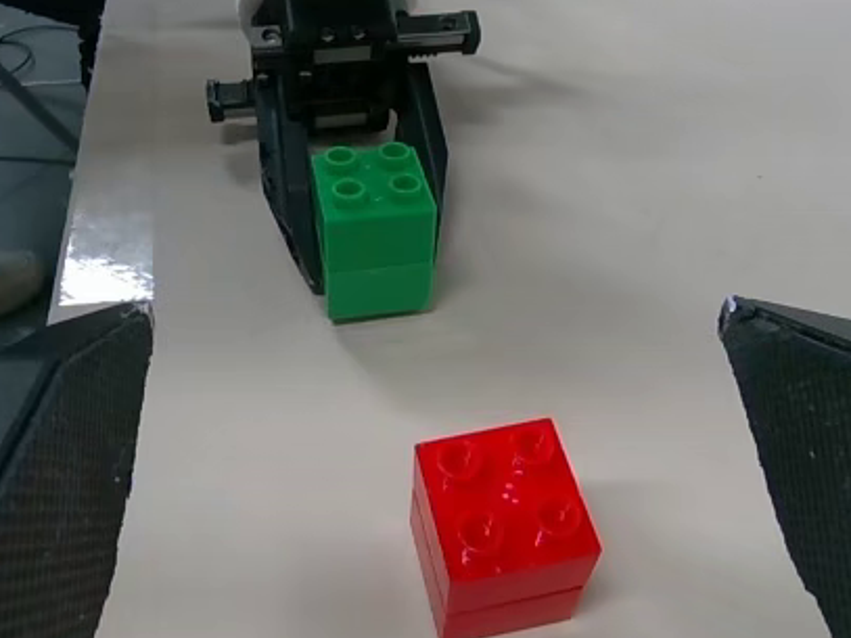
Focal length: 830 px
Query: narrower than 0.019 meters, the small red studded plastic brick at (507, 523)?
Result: no
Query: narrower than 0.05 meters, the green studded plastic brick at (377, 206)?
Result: yes
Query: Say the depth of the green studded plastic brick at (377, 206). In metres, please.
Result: The green studded plastic brick at (377, 206) sits about 0.218 meters away.
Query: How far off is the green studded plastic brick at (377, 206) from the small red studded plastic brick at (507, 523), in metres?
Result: Best guess: 0.090 meters.
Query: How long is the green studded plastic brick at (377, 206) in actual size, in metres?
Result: About 0.047 meters, I think.
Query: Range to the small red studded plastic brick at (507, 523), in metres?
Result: 0.160 meters.
